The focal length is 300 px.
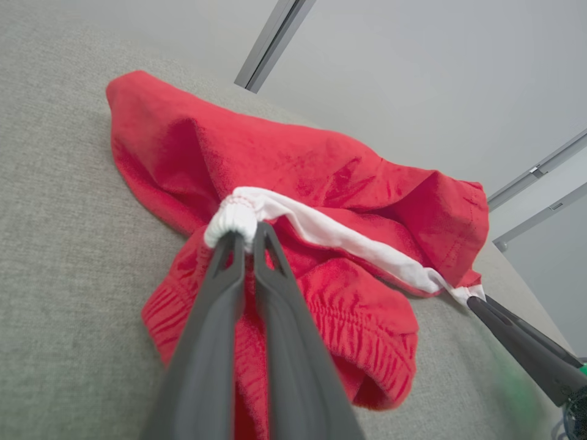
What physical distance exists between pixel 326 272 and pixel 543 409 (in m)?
0.30

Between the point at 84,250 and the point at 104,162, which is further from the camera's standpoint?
the point at 104,162

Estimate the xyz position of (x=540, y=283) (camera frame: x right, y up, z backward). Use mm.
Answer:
(849, -218, -1117)

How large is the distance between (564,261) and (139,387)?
1.36 metres

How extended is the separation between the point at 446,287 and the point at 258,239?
0.750ft

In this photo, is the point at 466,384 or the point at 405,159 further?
the point at 405,159

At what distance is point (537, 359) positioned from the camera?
0.715 ft

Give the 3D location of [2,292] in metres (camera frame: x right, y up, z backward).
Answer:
(-0.104, -0.026, -0.093)

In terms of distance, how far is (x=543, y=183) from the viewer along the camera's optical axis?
1.11 meters

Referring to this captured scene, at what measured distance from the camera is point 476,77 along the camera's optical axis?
0.79 m

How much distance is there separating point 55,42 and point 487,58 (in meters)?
0.89

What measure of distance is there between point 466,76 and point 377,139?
0.25m

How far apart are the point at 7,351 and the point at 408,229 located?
26.9cm

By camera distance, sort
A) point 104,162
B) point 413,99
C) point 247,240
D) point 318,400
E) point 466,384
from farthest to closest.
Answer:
point 413,99
point 466,384
point 104,162
point 247,240
point 318,400

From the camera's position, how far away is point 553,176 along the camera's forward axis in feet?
3.59

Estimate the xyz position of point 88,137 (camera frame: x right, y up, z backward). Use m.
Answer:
(-0.114, 0.046, -0.152)

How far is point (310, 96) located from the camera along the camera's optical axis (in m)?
0.72

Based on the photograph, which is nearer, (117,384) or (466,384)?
(117,384)

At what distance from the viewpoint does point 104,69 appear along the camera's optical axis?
0.656ft

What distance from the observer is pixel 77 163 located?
0.14 metres

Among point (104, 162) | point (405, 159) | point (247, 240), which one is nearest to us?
point (247, 240)

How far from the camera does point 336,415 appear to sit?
5.2 centimetres

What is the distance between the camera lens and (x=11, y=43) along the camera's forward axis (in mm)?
162
